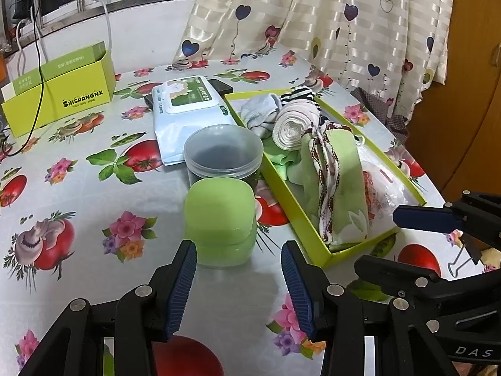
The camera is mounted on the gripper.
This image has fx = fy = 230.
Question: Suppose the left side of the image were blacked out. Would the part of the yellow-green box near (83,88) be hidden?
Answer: yes

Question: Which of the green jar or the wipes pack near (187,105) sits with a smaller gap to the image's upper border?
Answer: the wipes pack

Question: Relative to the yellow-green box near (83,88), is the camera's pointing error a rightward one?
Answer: yes

